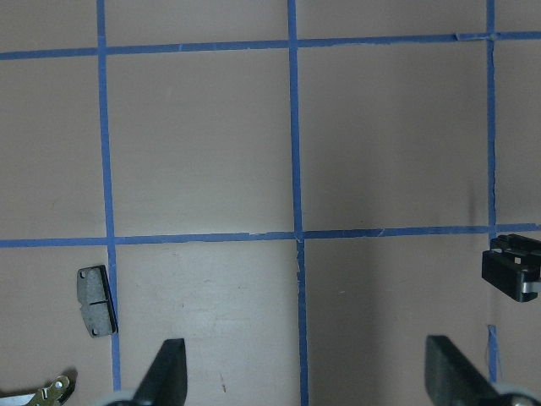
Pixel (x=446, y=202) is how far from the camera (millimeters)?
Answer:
Roughly 493 mm.
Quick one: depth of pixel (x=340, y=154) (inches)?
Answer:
About 19 in from the camera.
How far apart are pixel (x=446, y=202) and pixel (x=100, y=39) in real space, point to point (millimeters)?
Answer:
About 482 mm.
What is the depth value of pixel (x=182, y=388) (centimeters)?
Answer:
It's 14 cm away.
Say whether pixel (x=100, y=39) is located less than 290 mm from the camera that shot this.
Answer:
no
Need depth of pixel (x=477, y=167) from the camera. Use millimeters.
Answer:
About 491 mm from the camera.
